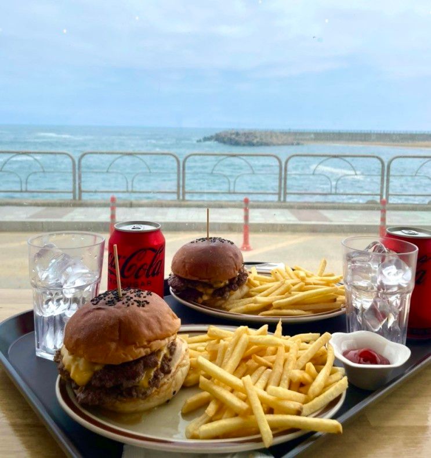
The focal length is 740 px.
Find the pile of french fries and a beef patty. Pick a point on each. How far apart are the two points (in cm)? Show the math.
Pile of french fries: at (260, 383), depth ≈ 64.9 cm
Beef patty: at (120, 378), depth ≈ 63.5 cm
Difference in the image plane ≈ 12.1 cm
Depth difference = 64.9 − 63.5 = 1.4 cm
Total distance = √(difference in the image plane² + depth difference²) = √(12.1² + 1.4²) = 12.2 cm
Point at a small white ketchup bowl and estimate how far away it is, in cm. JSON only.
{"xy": [368, 370], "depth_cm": 68.1}
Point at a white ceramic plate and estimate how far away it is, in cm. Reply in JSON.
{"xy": [167, 422], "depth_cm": 63.1}
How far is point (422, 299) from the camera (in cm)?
80.8
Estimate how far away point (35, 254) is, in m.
0.76
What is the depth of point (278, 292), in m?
0.88
